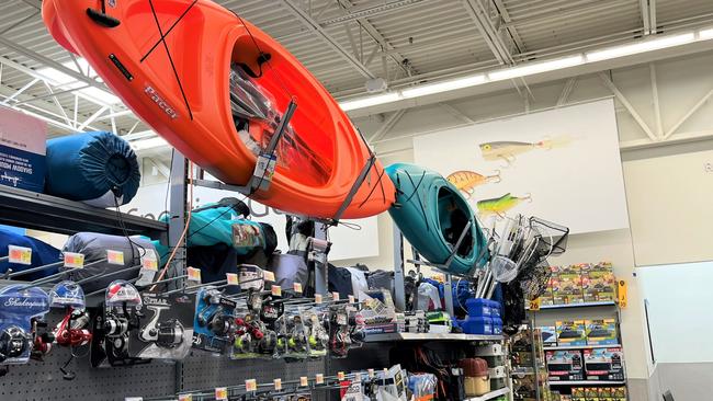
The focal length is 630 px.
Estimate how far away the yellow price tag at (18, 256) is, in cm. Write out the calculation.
Opposite edges: (8, 253), (31, 256)
Real span: about 5.9 cm
Apparent span = sqrt((31 - 8)^2 + (256 - 253)^2) = 23 px
Depth = focal length * real span / apparent span = 630 * 5.9 / 23 = 161.6 cm
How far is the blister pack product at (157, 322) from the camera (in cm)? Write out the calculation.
Opposite edges: (165, 293), (165, 360)
Real span: about 19.4 cm
Apparent span = 360 - 293 = 67 px
Depth = focal length * real span / apparent span = 630 * 19.4 / 67 = 182.4 cm
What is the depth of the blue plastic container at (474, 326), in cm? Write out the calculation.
Opposite edges: (459, 324), (492, 326)
Real span: about 23.3 cm
Apparent span = sqrt((492 - 459)^2 + (326 - 324)^2) = 33 px
Depth = focal length * real span / apparent span = 630 * 23.3 / 33 = 444.8 cm
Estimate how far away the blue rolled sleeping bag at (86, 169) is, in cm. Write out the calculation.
Opposite edges: (45, 169), (140, 169)
Real span: about 29.5 cm
Apparent span = 140 - 45 = 95 px
Depth = focal length * real span / apparent span = 630 * 29.5 / 95 = 195.6 cm
